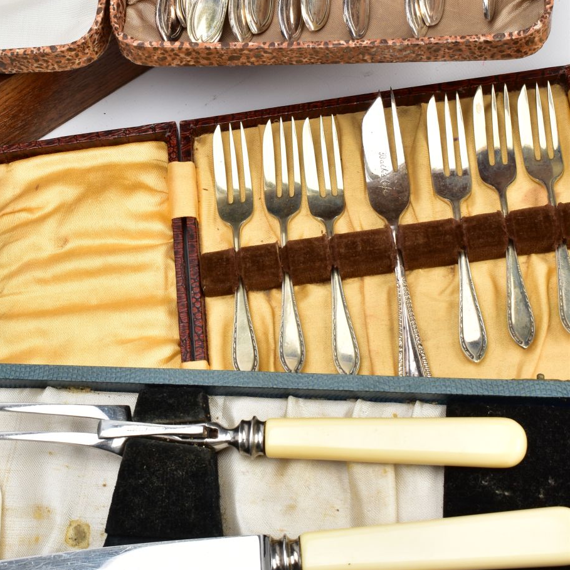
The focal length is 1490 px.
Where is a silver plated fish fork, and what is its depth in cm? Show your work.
Location: (456, 195)
Endpoints: (445, 98), (476, 362)
Size in the image = sqrt((476 - 445)^2 + (362 - 98)^2) = 266 px
True size ≈ 13.8 cm
Distance = focal length * true size / size in the image = 1490 * 13.8 / 266 = 77.3 cm
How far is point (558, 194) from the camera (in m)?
0.766
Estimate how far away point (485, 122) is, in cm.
78.6
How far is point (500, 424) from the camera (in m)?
0.628
